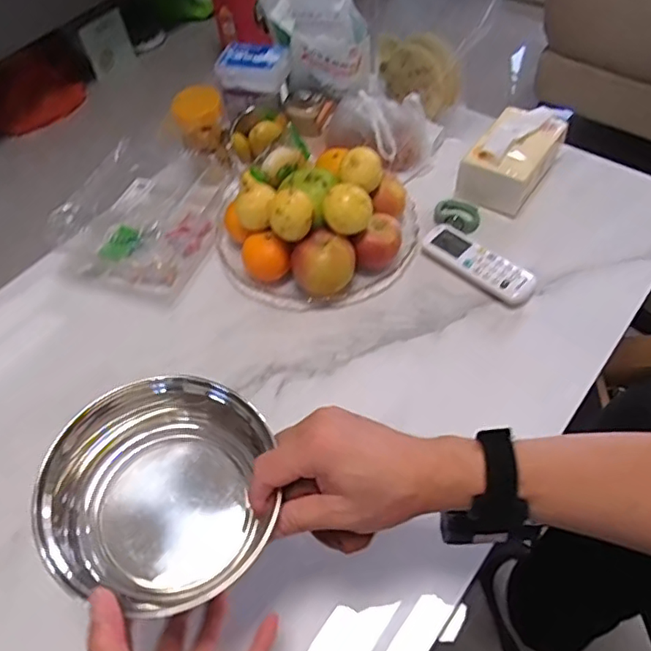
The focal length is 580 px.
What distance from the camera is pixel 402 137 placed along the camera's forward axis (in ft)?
2.55

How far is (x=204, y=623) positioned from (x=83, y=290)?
441 millimetres

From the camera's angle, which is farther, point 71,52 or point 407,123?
point 71,52

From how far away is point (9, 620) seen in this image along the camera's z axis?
55.0 cm

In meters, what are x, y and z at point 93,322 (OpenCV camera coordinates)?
(-0.277, -0.004, 0.686)

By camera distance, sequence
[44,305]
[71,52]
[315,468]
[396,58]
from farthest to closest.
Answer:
1. [71,52]
2. [396,58]
3. [44,305]
4. [315,468]

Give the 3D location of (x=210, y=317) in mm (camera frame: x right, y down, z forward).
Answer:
(-136, -9, 679)

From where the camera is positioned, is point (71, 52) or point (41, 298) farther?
point (71, 52)

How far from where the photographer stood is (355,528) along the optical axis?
387 millimetres

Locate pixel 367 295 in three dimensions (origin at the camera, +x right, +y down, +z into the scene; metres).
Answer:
(0.051, -0.037, 0.696)

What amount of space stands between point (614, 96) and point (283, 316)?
991 millimetres

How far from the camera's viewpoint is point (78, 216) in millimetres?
672

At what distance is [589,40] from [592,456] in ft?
3.57

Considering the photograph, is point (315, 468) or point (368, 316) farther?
point (368, 316)

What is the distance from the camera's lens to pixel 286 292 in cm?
68.5

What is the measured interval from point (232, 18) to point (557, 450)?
1.48 m

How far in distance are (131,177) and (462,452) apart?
0.56 m

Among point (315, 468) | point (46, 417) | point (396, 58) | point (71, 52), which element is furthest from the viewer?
point (71, 52)

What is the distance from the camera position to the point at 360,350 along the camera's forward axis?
642 mm

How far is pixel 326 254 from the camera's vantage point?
63.8cm

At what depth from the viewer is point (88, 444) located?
40.6 cm

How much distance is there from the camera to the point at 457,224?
0.73 meters

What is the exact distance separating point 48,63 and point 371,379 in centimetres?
164.5
